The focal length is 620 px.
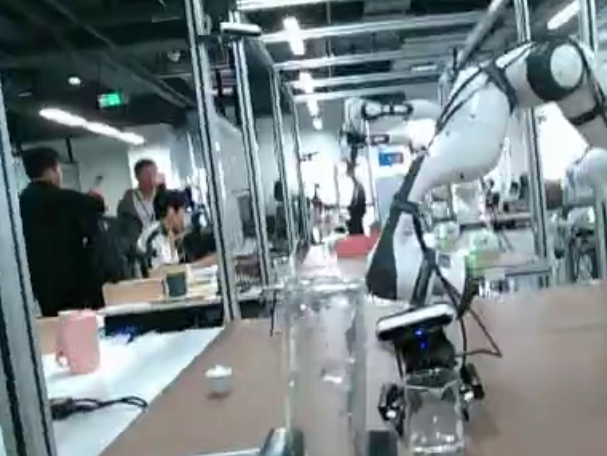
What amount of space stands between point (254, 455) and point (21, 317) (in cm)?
34.0

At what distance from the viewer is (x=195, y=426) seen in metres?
1.000

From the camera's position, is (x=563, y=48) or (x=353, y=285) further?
(x=563, y=48)

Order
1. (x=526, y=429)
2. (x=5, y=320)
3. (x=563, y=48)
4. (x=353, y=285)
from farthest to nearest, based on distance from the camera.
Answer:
(x=563, y=48)
(x=526, y=429)
(x=5, y=320)
(x=353, y=285)

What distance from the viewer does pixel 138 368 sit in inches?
58.87

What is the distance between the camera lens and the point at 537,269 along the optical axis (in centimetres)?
248.3

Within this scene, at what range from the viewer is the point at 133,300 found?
2699 mm

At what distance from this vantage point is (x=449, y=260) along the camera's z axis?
98.5 cm

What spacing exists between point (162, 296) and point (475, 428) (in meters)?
2.043

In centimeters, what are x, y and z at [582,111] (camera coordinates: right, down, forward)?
(47.7, -20.0, 102.8)

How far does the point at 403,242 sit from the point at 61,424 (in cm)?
69.9

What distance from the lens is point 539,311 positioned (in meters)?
1.521

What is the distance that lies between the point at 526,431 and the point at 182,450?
19.18 inches

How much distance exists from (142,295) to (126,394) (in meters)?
1.468

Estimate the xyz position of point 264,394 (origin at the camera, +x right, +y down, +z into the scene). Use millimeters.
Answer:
(-70, 304, 1130)

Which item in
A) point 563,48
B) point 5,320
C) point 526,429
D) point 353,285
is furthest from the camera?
point 563,48

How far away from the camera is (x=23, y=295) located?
0.731 meters

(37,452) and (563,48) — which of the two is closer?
(37,452)

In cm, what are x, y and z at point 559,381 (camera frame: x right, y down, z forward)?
(42.2, 25.3, 97.1)

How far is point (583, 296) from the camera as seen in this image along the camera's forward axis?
1.608 m

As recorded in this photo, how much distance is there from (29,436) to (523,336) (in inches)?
37.92

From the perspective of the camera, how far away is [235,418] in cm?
101.8
